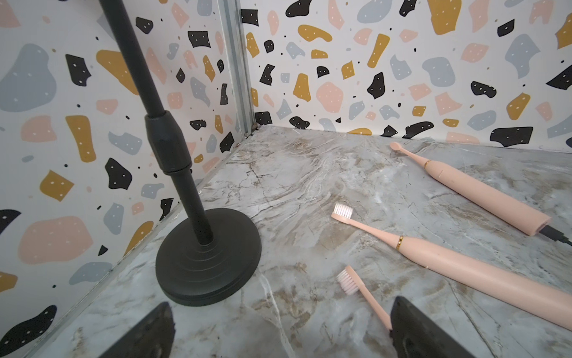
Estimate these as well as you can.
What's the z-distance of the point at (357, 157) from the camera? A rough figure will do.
38 centimetres

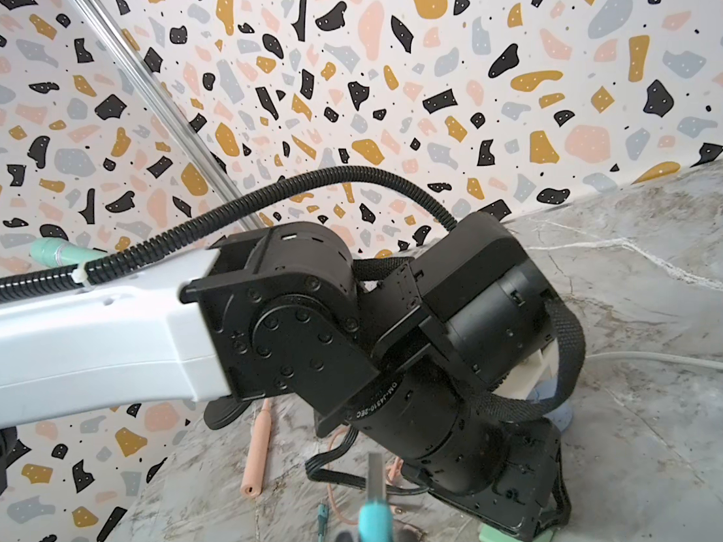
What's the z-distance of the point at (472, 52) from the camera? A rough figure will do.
63 centimetres

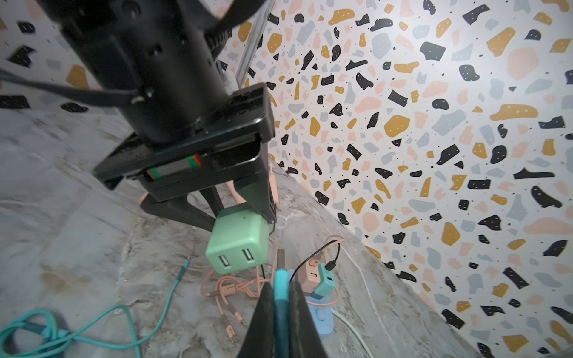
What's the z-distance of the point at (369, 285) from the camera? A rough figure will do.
52 centimetres

